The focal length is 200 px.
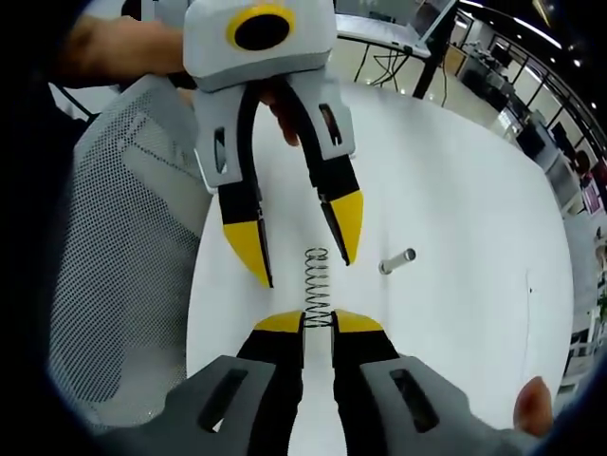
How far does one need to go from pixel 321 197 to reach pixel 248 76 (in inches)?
3.21

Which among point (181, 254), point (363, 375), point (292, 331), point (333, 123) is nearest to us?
point (363, 375)

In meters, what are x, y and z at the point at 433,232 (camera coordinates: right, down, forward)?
(0.164, 0.010, 0.234)

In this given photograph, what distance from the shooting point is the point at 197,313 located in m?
0.18

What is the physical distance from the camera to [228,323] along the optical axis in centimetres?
17.5

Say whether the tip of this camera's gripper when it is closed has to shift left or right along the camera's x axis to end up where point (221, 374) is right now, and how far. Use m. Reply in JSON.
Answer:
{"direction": "left", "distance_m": 0.033}

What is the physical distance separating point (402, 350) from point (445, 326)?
0.217 feet

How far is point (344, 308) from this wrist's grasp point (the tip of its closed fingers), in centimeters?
7.5

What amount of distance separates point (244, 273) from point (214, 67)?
0.604 feet

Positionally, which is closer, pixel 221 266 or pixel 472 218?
pixel 221 266

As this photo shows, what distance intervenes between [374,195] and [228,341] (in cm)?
24.2

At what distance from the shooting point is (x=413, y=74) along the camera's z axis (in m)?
2.03

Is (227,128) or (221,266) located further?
(221,266)

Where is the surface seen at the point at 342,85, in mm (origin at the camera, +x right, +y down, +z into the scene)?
(71, -314, 370)

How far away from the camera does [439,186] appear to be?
10.55 inches

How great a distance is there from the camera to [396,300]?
0.20 meters

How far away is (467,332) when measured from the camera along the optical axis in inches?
7.00

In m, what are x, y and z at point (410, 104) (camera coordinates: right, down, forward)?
(0.231, -0.282, 0.367)

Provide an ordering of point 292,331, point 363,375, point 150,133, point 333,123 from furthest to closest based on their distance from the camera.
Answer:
1. point 150,133
2. point 333,123
3. point 292,331
4. point 363,375

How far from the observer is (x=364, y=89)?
369mm

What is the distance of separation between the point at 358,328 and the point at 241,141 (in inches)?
4.57

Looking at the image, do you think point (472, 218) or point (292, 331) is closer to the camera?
point (292, 331)

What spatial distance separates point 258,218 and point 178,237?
0.652 feet

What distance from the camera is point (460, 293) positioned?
0.20 meters

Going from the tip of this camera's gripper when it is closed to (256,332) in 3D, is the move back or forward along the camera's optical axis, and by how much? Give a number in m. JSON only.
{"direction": "back", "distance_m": 0.044}

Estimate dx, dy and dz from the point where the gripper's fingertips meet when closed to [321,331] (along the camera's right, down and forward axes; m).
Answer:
(0.007, 0.043, 0.055)

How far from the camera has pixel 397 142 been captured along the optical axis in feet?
0.98
